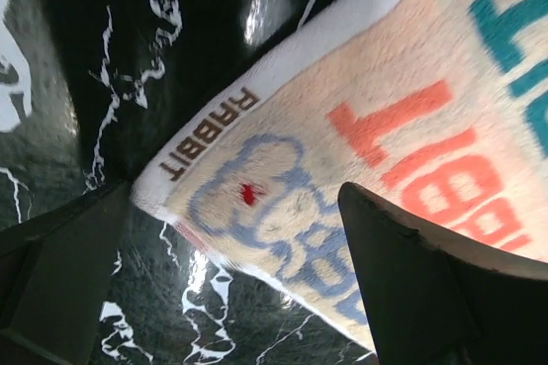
Could you work out how far sideways the hand has to go to line up with the towel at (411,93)?
=> Right 65 millimetres.
What's the camera's distance to the towel?
=> Roughly 139 millimetres.
